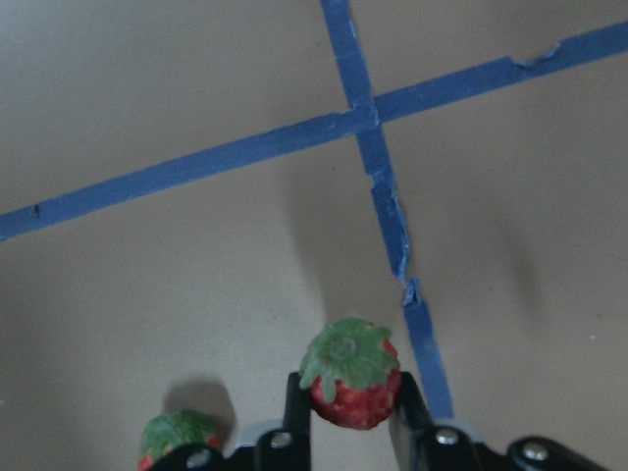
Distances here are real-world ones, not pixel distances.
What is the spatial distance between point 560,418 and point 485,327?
0.152ft

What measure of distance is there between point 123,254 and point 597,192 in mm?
181

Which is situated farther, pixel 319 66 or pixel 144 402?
pixel 144 402

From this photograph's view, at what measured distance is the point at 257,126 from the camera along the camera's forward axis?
0.561 ft

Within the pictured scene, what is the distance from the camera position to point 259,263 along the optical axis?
17.8cm

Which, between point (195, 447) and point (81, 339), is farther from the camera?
point (81, 339)

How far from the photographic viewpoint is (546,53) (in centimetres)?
15.7

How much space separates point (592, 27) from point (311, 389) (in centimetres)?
15.2

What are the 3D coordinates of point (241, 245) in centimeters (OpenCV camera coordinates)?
(-2.9, 0.3, 17.8)

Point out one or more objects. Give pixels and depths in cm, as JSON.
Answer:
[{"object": "strawberry", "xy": [351, 377], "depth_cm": 13.0}]

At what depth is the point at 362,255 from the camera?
0.568ft

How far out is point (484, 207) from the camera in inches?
6.56

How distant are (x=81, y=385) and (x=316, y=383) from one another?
0.118 m

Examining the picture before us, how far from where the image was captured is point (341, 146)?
169 millimetres

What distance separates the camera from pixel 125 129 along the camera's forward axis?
0.176m

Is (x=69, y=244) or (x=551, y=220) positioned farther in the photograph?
(x=69, y=244)

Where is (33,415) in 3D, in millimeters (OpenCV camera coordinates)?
(-123, 78, 198)

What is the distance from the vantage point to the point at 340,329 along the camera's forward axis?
14.7cm
